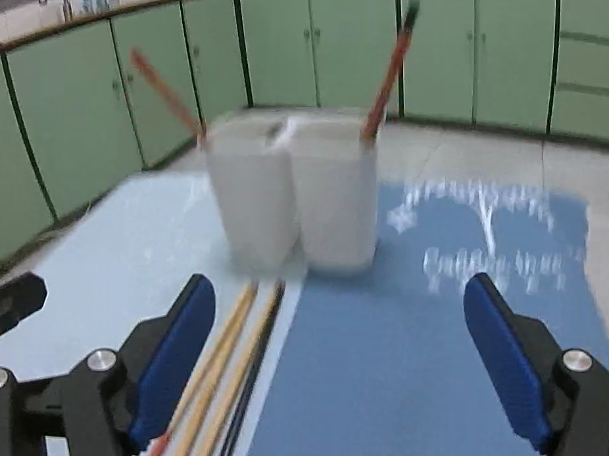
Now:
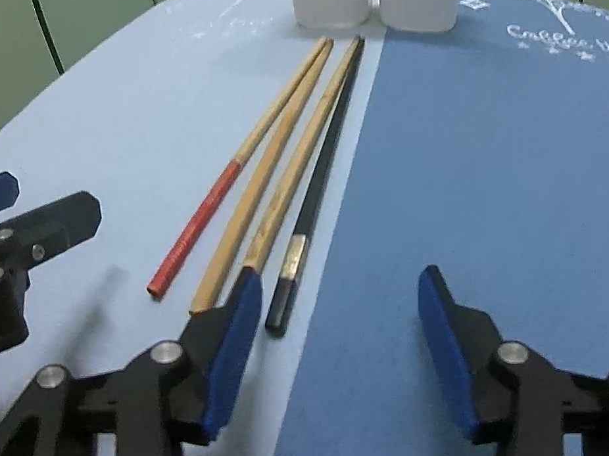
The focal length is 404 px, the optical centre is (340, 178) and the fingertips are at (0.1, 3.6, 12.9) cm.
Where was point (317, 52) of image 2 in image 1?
[240, 304]
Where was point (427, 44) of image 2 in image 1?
[342, 290]
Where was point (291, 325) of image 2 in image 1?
out of view
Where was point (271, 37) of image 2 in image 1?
[206, 272]
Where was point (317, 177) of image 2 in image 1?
[226, 451]
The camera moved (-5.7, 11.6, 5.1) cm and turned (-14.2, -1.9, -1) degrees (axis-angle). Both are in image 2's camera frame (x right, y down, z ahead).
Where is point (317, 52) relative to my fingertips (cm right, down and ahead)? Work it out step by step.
Match in image 1: (240, 304)
Lens distortion: too large to triangulate
Depth by eye ≈ 28.9 cm
Right of the camera ≈ -1.7 cm
Down from the camera ≈ -9.3 cm
Offset = (right, down, depth) − fingertips = (-1.7, -9.3, 28.9) − (0.1, 3.6, 12.9) = (-1.8, -12.9, 16.0) cm
Between the fingers? no
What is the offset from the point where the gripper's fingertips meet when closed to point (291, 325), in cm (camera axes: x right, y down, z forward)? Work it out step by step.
Match in image 1: out of view, so can't triangulate
Depth by eye ≈ 13.4 cm
Right of the camera ≈ -1.7 cm
Down from the camera ≈ 5.2 cm
Offset = (right, down, depth) − fingertips = (-1.7, 5.2, 13.4) − (0.1, 3.6, 12.9) = (-1.8, 1.6, 0.5) cm
Between the fingers? maybe
